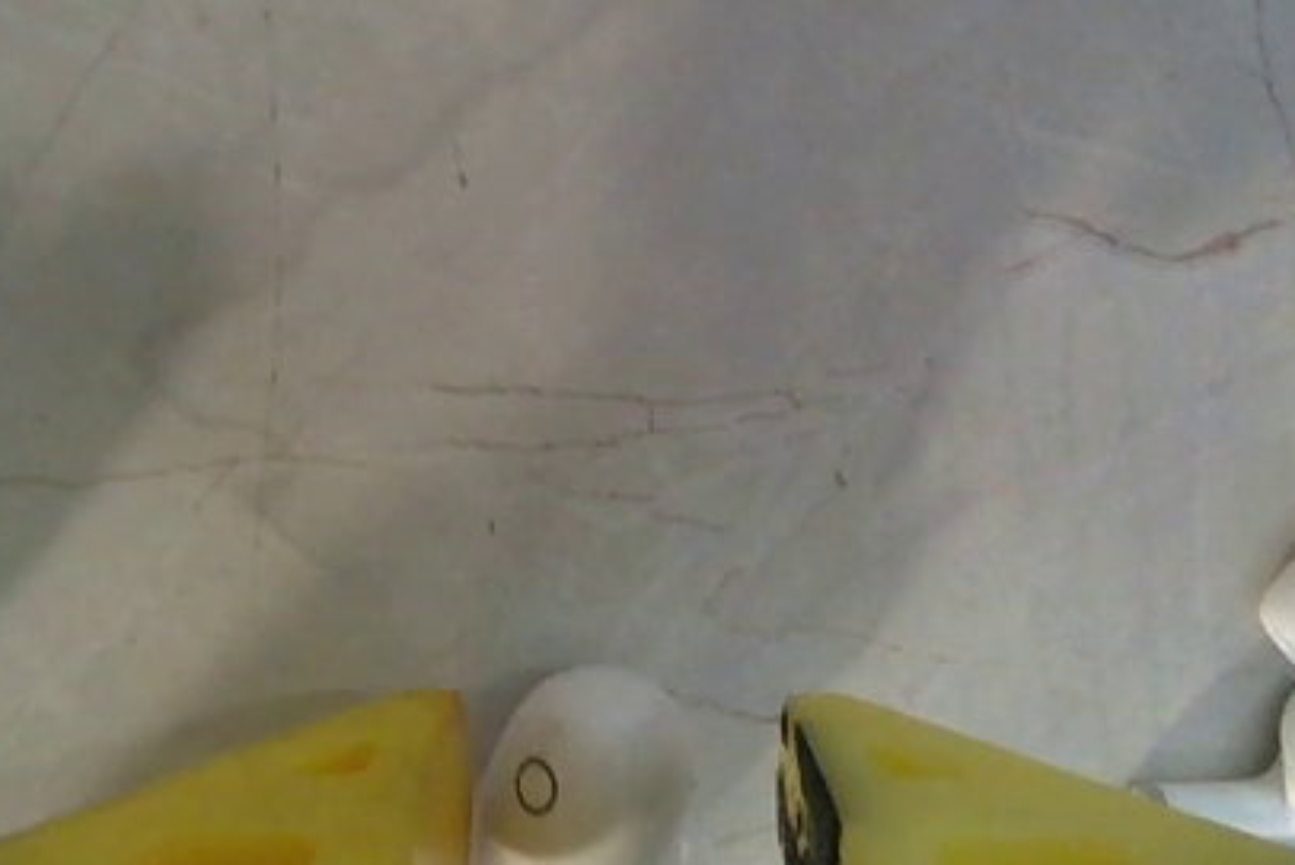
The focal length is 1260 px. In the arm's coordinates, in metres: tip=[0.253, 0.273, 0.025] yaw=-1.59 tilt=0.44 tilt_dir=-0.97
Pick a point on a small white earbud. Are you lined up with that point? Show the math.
Small white earbud: at (591, 857)
Where the gripper would land: (621, 750)
Gap right in the image: about -0.003 m
Gap up in the image: about -0.006 m
Image right, in the arm's axes = (cos(yaw), sin(yaw)) = (cos(-1.59), sin(-1.59)) = (-0.019, -1.000)
Image up, in the arm's axes = (-sin(yaw), cos(yaw)) = (1.000, -0.019)
Move = gap right * image right + gap up * image up = -0.003 * (-0.019, -1.000) + (-0.006) * (1.000, -0.019) = (-0.006, 0.003) m
Goal = tip + move = (0.253, 0.273) + (-0.006, 0.003) = (0.247, 0.276) m
Distance to move = sqrt((-0.006)^2 + 0.003^2) = 0.007 m
Lined up (within 0.02 m)? 0.007 < 0.02, so yes
